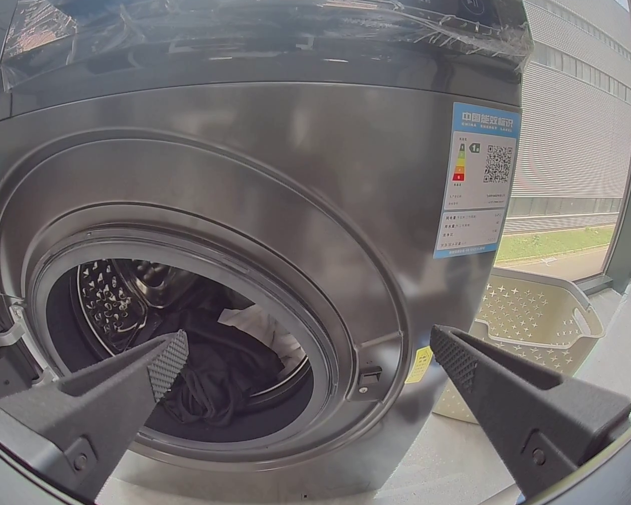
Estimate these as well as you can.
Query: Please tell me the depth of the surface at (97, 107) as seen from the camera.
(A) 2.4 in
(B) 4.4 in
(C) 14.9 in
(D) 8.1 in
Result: (B) 4.4 in
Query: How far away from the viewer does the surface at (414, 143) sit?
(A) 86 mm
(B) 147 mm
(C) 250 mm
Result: (B) 147 mm
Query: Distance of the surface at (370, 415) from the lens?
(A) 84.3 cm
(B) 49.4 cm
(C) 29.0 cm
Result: (C) 29.0 cm
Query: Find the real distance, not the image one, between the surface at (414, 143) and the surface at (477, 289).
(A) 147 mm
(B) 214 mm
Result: (A) 147 mm
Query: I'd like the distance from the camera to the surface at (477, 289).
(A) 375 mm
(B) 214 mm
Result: (B) 214 mm
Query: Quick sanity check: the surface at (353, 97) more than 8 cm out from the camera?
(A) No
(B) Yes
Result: (B) Yes
